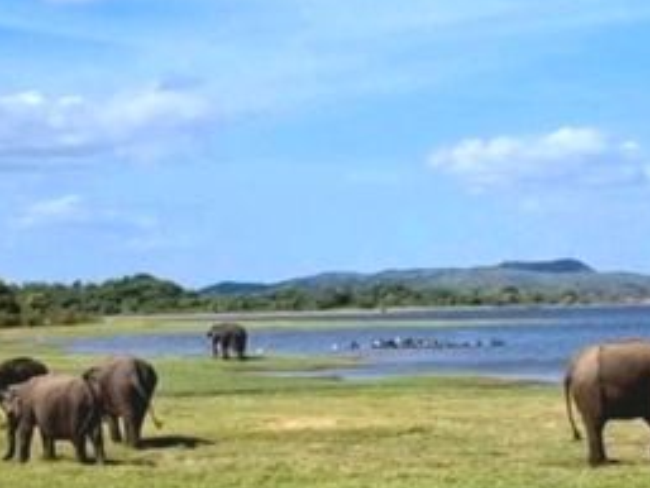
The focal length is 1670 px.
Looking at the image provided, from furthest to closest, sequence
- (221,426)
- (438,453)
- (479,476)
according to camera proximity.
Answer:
(221,426) → (438,453) → (479,476)

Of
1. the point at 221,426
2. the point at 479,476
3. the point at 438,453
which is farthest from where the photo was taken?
the point at 221,426

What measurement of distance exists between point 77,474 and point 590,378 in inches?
276

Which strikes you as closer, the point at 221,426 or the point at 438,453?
the point at 438,453

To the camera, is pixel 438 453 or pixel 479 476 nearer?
pixel 479 476

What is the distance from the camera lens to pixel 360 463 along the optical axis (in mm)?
21936

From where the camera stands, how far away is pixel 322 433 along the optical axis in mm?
27708

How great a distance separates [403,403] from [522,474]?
620 inches

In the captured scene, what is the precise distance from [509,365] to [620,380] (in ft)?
123

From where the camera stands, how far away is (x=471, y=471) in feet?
68.3

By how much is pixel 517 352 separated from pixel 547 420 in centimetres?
4113

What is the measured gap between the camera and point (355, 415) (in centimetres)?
3187

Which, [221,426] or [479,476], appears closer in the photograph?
[479,476]

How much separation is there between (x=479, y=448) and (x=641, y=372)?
10.2 ft

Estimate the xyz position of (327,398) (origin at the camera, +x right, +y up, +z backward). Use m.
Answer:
(0.06, -3.53, -38.08)

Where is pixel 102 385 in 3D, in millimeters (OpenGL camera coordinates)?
(-3322, -2123, -25041)

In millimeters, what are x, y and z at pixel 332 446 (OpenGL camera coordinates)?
(114, -3056, -25107)

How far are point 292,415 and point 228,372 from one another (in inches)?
727

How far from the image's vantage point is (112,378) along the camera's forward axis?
2512 cm

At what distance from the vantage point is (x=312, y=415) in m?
32.0

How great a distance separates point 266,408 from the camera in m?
34.3

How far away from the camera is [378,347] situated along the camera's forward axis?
7676 centimetres

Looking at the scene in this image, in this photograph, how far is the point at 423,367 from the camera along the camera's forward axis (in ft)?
192
